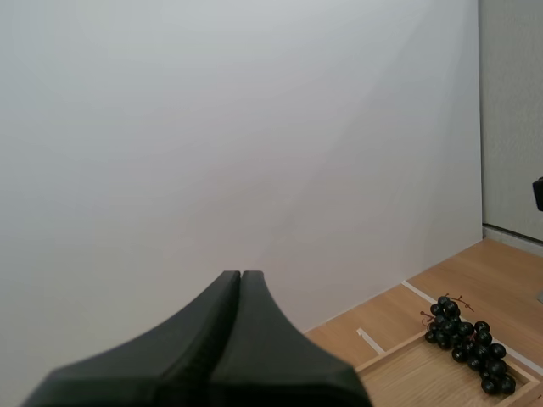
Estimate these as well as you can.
Range to pixel (x=529, y=259) (m)? Return JSON.
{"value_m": 0.713}
Range to pixel (x=333, y=313) (m)? Return JSON.
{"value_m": 0.690}
Range to pixel (x=31, y=163) (m)? Return JSON.
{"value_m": 0.416}
Range to pixel (x=57, y=85) (m)? Return JSON.
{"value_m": 0.404}
Range to pixel (x=376, y=129) (m)? Return JSON.
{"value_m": 0.606}
Range to pixel (x=111, y=24) (m)? Return JSON.
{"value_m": 0.408}
How far does the camera sit from pixel (x=353, y=75) (m)? Return JSON.
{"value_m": 0.559}
Compute the norm of the vector from pixel (x=57, y=85) to pixel (x=111, y=24). (in m) Return JSON.
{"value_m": 0.102}
